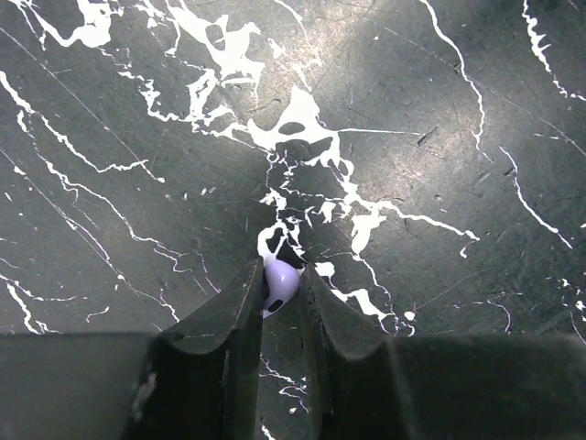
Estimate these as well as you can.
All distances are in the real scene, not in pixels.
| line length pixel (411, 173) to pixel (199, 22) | 4 inches. |
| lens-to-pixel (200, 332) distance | 3 inches. |
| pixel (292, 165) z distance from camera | 6 inches. |
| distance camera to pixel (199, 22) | 5 inches. |
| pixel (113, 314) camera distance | 6 inches. |
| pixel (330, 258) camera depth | 6 inches. |
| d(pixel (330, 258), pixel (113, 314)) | 4 inches. |
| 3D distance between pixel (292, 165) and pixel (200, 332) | 3 inches. |
